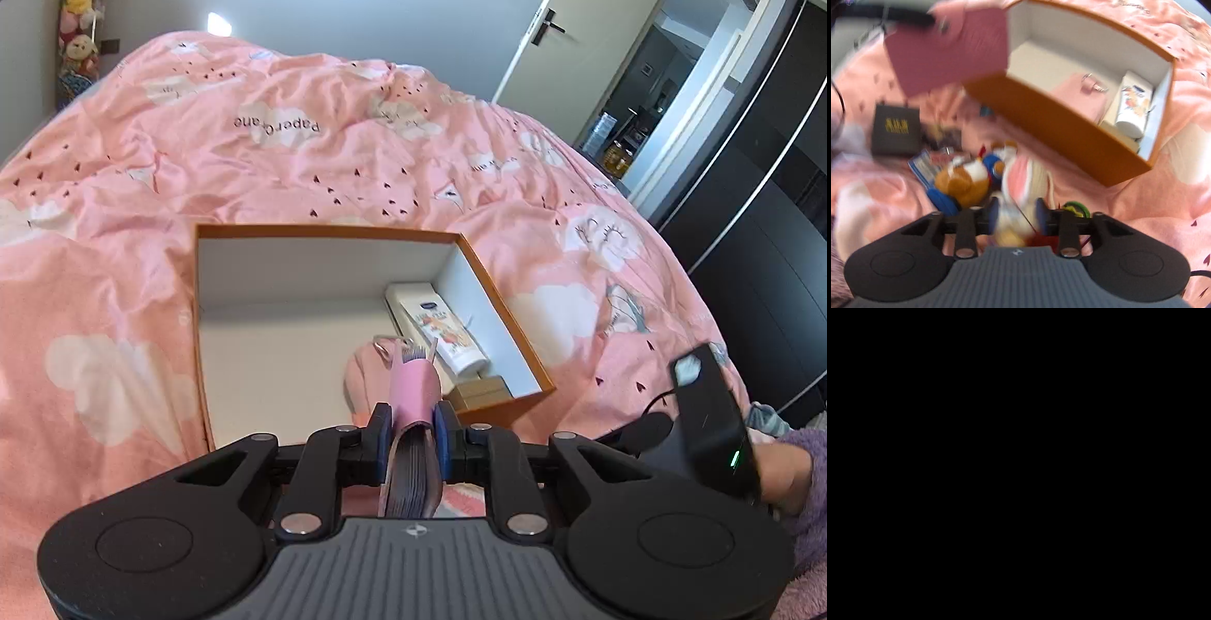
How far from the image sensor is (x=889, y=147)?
0.634 ft

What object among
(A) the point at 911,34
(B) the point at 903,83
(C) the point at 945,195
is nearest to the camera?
(A) the point at 911,34

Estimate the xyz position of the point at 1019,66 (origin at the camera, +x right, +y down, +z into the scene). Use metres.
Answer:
(0.001, -0.188, 0.326)

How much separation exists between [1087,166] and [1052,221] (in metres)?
0.157

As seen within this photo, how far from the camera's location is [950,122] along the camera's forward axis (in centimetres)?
32.4

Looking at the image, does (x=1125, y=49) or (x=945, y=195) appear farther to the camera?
(x=1125, y=49)

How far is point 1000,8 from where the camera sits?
10.2 cm

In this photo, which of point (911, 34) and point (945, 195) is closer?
point (911, 34)

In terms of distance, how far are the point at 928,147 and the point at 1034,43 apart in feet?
1.042

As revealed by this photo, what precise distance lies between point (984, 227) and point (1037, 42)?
40.5 cm

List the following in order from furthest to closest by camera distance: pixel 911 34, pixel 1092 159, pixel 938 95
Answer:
pixel 938 95
pixel 1092 159
pixel 911 34

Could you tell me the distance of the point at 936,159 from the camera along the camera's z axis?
0.240m

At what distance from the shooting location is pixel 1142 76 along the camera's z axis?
24.6 cm

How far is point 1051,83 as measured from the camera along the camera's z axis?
302 mm

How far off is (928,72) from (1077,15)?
28.1cm

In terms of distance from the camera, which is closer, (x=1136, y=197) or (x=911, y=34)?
(x=911, y=34)

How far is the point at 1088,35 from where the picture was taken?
25.3 cm

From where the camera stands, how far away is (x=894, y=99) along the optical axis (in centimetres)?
24.2

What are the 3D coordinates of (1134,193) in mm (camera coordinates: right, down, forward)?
(160, 47, 205)

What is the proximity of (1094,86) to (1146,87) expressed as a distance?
120 mm

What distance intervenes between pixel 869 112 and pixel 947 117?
0.159m

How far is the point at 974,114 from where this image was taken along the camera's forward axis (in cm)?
32.3

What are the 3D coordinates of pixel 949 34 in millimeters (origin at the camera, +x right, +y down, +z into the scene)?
(-50, -92, 100)
